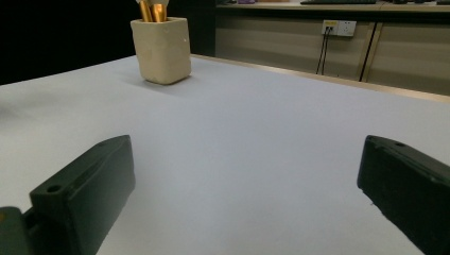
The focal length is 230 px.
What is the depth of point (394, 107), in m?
0.33
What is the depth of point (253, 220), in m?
0.17
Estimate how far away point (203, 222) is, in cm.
17.4
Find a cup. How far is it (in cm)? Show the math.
Location: (161, 49)
Endpoints: (159, 22), (164, 83)
Size in pixels = sqrt((164 - 159)^2 + (83 - 22)^2) = 61 px
Physical size ≈ 10.4 cm
Distance from the camera = focal length * physical size / size in pixels = 230 * 10.4 / 61 = 39.2 cm
